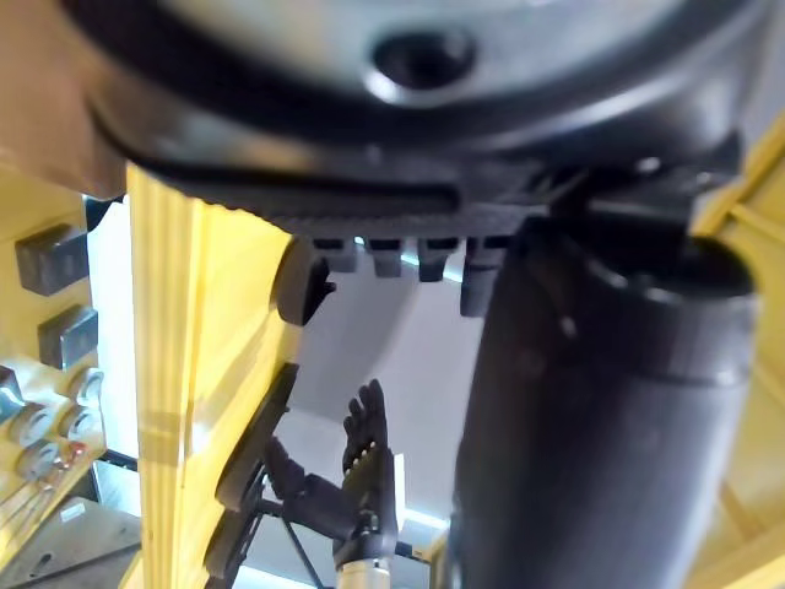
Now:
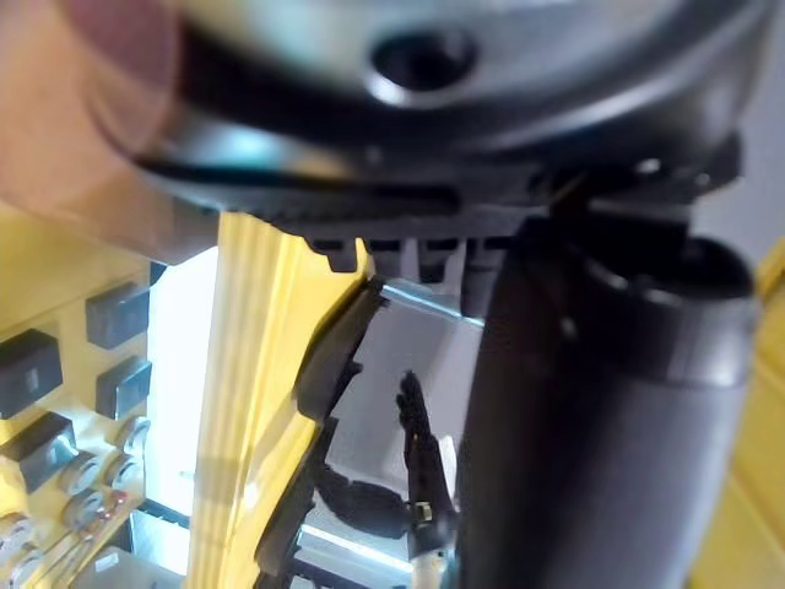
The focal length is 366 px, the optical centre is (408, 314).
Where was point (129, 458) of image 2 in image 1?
[83, 409]
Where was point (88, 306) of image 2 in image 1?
[19, 249]
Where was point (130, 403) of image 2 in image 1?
[78, 353]
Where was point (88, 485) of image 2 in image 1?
[41, 436]
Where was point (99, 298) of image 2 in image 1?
[31, 241]
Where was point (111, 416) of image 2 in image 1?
[58, 367]
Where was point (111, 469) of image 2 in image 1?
[64, 420]
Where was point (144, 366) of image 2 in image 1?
[89, 315]
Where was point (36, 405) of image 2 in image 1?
out of view
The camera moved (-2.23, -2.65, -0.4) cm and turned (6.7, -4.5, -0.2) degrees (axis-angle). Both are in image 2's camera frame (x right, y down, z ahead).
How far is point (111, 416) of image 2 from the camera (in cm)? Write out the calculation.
Same point in image 1: (58, 367)
Lens distortion: small
With the camera's turn undone = (58, 367) rotated by (-6.7, 4.5, 0.2) degrees = (102, 405)
Parallax in y = 405 - 416 = -11 px
Pixels from centre = 405 - 314 = 91 px
Depth = (focal length * move down - pixels from centre * move ahead) / parallax = (366 * (-2.65) - 91 * (-0.4)) / (-11) = (-969.9 - (-36.4)) / (-11) = -933.5 / (-11) = 84.9 cm
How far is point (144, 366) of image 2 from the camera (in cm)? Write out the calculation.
Same point in image 1: (89, 315)
Lens distortion: small
With the camera's turn undone = (89, 315) rotated by (-6.7, 4.5, 0.2) degrees = (134, 356)
Parallax in x = 134 - 144 = -10 px
Pixels from centre = 134 - 408 = -274 px
Depth = (focal length * move right - pixels from centre * move ahead) / parallax = (366 * (-2.23) - (-274) * (-0.4)) / (-10) = (-816.18 - 109.6) / (-10) = -925.78 / (-10) = 92.6 cm
